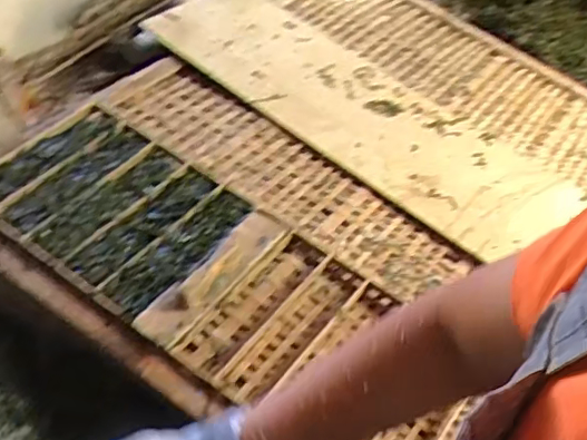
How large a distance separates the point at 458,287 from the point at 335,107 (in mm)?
661

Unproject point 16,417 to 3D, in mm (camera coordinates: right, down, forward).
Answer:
(-315, 226, 718)

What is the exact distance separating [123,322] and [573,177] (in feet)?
2.461

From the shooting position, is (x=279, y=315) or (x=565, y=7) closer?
(x=279, y=315)

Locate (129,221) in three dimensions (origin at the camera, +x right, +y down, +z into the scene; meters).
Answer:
(-0.203, 0.003, 0.800)

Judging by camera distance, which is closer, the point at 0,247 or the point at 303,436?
the point at 303,436

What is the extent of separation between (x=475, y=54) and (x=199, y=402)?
90.3cm

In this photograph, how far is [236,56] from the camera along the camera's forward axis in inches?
41.88

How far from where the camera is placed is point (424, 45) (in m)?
1.225

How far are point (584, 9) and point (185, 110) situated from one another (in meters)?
1.018

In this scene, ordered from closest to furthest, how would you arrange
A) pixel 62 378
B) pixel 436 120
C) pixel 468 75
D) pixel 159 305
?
1. pixel 159 305
2. pixel 62 378
3. pixel 436 120
4. pixel 468 75

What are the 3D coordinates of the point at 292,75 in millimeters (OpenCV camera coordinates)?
(1, -241, 1080)

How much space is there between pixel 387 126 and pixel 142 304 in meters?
0.497

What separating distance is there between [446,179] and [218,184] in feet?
1.116

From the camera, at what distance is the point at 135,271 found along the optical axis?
75.2 centimetres

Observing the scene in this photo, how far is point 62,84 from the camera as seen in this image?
1.149m

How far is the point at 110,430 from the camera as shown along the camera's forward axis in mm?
757

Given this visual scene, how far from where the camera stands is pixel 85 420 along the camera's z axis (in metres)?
0.759

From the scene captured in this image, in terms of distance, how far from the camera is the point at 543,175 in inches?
39.30

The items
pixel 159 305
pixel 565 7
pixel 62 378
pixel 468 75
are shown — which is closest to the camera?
pixel 159 305

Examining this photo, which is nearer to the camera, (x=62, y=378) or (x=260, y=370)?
(x=260, y=370)

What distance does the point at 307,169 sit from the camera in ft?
3.075

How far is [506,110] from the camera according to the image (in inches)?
43.65
